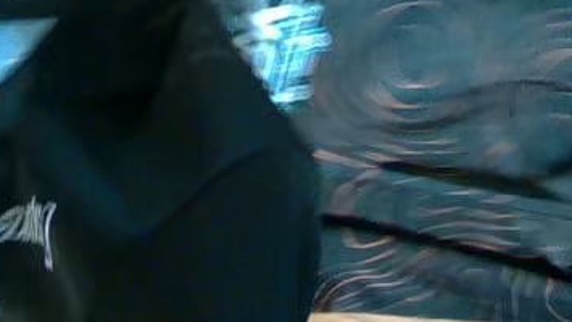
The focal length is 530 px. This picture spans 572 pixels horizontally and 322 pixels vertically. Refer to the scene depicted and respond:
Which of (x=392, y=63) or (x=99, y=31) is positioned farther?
(x=392, y=63)

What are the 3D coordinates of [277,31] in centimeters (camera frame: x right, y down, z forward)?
(-0.4, -5.6, 22.8)

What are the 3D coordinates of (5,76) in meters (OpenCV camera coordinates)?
(-0.098, -0.030, 0.179)

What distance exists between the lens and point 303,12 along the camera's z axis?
0.231 meters

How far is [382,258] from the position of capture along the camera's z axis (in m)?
0.295

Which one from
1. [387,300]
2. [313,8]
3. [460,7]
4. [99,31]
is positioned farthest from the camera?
[387,300]

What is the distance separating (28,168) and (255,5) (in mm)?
110

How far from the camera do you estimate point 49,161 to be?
0.174 m

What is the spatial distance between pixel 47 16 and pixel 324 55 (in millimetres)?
118

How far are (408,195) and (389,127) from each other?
0.146 feet

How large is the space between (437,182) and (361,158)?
0.058m

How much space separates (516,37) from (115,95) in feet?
0.707

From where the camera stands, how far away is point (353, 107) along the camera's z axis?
257 mm

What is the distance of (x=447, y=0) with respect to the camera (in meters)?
0.262

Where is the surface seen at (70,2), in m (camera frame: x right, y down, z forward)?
(-0.077, -0.056, 0.183)

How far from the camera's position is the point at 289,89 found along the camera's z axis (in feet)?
0.785

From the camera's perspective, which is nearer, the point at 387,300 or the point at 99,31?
the point at 99,31

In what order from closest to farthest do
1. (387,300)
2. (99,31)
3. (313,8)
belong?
(99,31) < (313,8) < (387,300)

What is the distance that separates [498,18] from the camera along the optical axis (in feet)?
0.917

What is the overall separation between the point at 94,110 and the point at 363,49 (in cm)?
12.7

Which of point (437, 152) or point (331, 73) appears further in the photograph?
point (437, 152)

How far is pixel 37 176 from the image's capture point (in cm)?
17.3

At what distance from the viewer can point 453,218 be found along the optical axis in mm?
314
